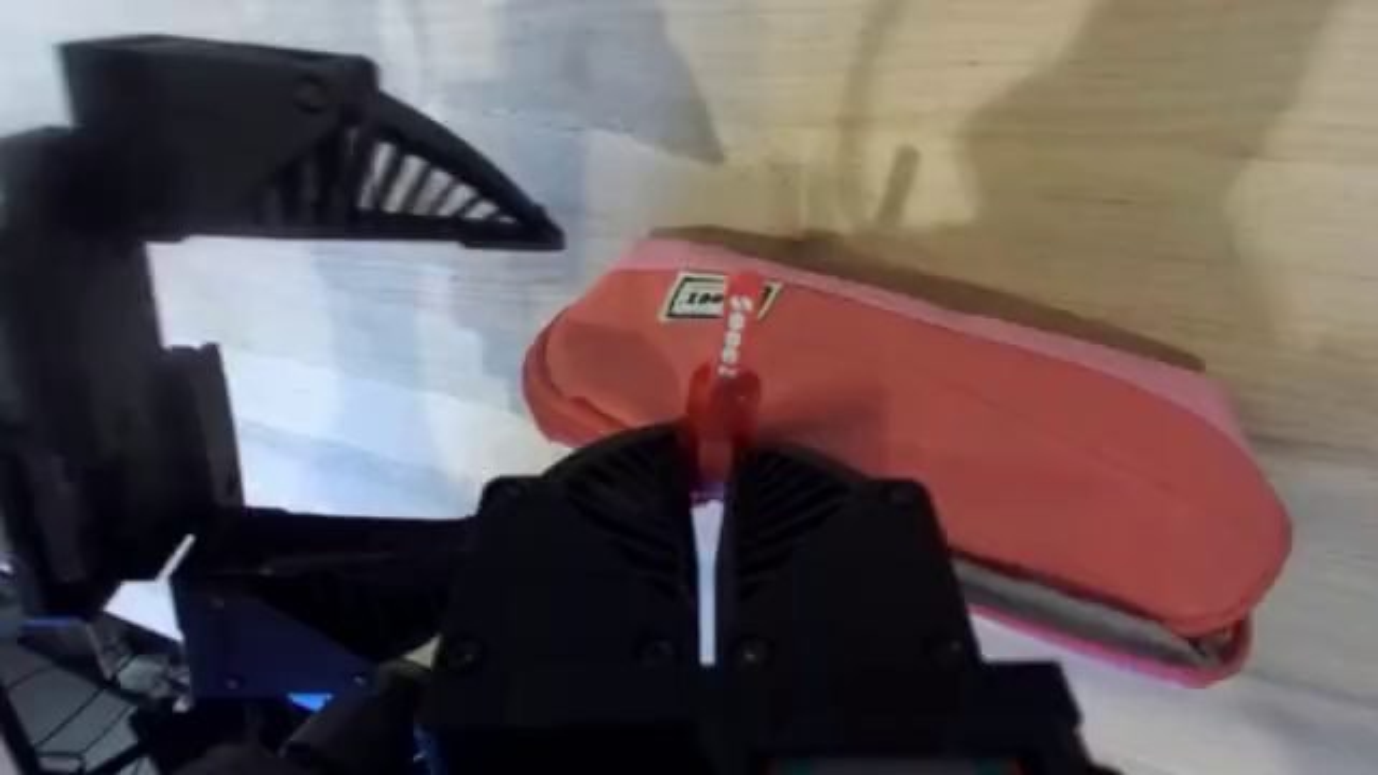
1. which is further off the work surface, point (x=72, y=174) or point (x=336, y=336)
Point (x=72, y=174).
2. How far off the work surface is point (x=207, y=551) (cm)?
Approx. 16.1 centimeters.
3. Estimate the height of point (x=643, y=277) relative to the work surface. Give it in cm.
Approx. 4.7 centimeters.
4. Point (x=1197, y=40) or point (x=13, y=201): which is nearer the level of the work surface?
Point (x=1197, y=40).
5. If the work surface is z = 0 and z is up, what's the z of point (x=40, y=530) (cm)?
Approx. 19.3 centimeters.
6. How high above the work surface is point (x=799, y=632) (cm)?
Approx. 20.4 centimeters.
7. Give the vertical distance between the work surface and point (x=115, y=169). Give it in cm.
Approx. 16.5 centimeters.
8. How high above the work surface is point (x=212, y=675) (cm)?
Approx. 17.2 centimeters.
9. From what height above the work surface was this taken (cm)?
Approx. 27.4 centimeters.
